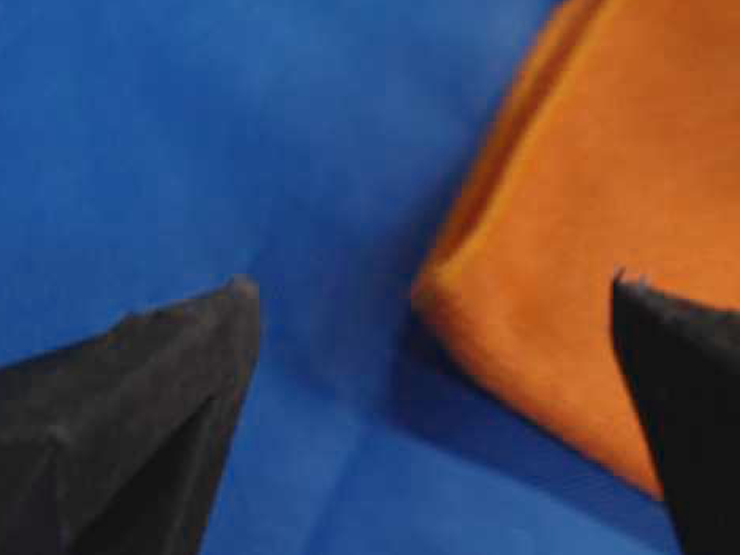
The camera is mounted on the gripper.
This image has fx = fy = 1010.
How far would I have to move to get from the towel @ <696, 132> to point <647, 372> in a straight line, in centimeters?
13.1 centimeters
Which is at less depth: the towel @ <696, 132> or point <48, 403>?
point <48, 403>
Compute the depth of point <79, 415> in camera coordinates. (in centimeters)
8.7 centimeters
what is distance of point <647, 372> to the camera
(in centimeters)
13.4 centimeters
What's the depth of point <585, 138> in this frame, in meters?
0.246 meters
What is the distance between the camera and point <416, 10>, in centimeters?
26.6 centimeters
